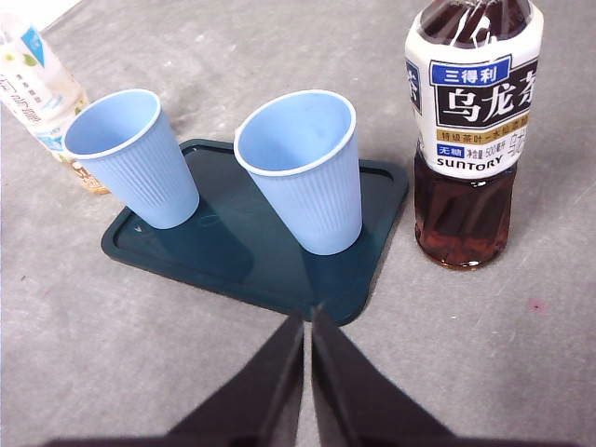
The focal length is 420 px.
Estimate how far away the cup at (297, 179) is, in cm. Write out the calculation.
Real size ≈ 11.7 cm
Edge pixels: (292, 93), (302, 246)
Size in the image = √((302 - 292)² + (246 - 93)²) = 153 px
Depth = focal length × real size / size in the image = 420 × 11.7 / 153 = 32.1 cm
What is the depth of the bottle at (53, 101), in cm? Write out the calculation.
Real size ≈ 6.2 cm
Edge pixels: (25, 125), (77, 83)
Size in the image = √((77 - 25)² + (125 - 83)²) = 67 px
Depth = focal length × real size / size in the image = 420 × 6.2 / 67 = 38.9 cm
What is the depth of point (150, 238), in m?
0.399
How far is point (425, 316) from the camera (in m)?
0.291
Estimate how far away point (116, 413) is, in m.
0.303
